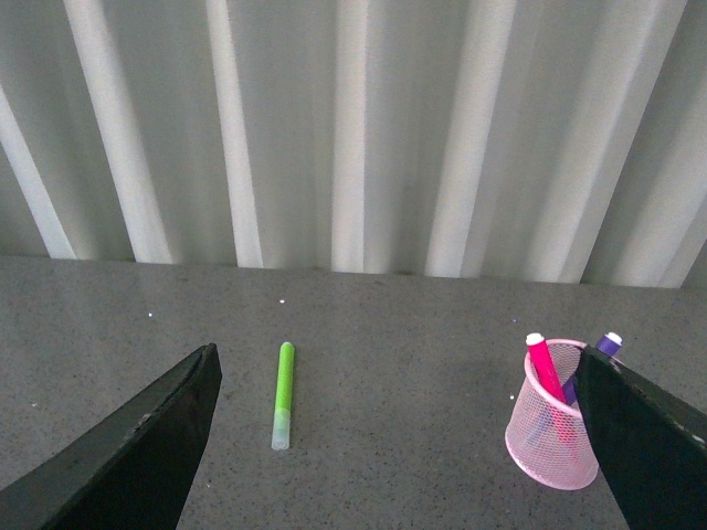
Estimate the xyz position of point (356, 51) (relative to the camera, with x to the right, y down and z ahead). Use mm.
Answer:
(3, -252, 501)

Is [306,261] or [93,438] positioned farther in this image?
[306,261]

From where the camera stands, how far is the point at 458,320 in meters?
0.580

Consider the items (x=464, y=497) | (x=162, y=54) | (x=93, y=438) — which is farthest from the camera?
(x=162, y=54)

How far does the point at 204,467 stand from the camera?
0.384 m

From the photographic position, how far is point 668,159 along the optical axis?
0.587m

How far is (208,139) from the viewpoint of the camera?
0.606m

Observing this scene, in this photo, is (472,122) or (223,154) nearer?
(472,122)

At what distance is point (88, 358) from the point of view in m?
0.494

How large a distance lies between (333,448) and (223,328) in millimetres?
221

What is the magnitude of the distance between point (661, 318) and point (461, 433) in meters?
0.378

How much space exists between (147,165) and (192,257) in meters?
0.170

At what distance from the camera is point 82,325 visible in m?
0.543

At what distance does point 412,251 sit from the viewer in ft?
2.290

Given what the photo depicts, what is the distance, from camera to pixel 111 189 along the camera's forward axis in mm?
640

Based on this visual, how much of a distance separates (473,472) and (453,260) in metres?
0.333

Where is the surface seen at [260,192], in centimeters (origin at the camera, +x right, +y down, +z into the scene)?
(-12.6, -10.7, 59.7)

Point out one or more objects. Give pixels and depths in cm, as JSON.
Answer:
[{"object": "cup", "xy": [533, 441], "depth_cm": 37.9}]
